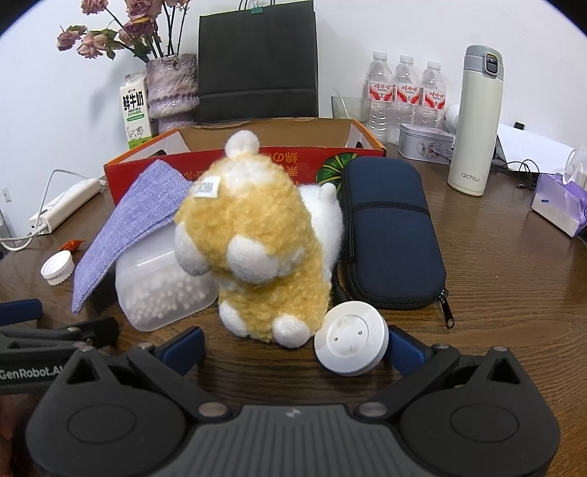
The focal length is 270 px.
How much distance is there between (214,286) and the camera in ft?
0.57

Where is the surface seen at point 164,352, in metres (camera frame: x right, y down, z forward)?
(-0.049, 0.034, 0.090)

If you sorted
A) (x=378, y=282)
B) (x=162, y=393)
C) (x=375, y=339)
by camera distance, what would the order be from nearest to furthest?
(x=162, y=393) → (x=375, y=339) → (x=378, y=282)

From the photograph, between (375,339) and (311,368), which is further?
(311,368)

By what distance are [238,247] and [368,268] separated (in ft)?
0.35

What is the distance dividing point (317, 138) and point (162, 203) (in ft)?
1.16

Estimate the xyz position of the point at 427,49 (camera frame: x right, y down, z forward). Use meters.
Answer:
(0.325, -0.523, 0.462)

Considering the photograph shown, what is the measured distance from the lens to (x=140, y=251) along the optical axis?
0.520ft

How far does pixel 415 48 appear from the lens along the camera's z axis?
0.47 meters

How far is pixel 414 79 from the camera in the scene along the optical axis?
50.6 centimetres

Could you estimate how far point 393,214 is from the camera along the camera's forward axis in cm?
19.1

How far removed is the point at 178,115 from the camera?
526 mm

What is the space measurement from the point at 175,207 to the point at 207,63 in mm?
479

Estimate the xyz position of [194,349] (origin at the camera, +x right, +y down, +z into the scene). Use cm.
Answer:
(-4.7, 4.1, 11.7)

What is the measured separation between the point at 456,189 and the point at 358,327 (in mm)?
354

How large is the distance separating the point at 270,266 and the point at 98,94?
0.94 m

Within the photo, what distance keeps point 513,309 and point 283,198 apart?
0.20 metres

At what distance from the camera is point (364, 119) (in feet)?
1.83

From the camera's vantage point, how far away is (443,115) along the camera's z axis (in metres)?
0.53

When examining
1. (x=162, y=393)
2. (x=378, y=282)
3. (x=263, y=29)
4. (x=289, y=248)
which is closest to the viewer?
(x=162, y=393)

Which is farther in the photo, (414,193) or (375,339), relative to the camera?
(414,193)

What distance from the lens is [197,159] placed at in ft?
0.85

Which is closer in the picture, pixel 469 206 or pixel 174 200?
pixel 174 200
